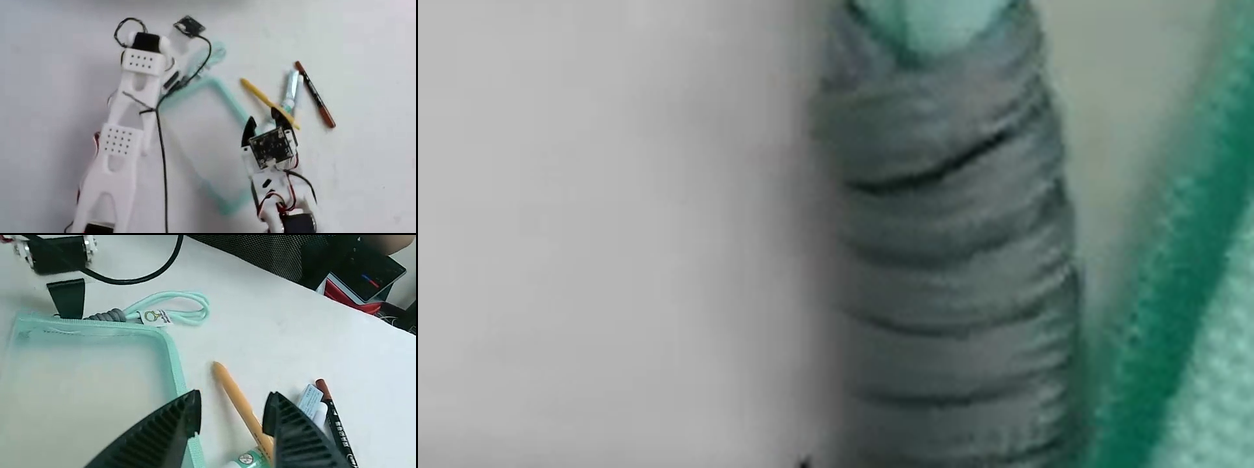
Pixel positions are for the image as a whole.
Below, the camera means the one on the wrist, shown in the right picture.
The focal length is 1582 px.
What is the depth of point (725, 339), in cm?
13.8
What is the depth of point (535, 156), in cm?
13.4
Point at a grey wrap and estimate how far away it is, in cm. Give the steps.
Pixel: (943, 258)
Endpoints: (832, 272), (1077, 254)
Size in pixels = √((1077 − 832)² + (272 − 254)²) = 246 px
Physical size ≈ 2.0 cm
Depth = focal length × physical size ÷ size in pixels = 1582 × 2.0 ÷ 246 = 12.9 cm
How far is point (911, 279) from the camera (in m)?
0.13
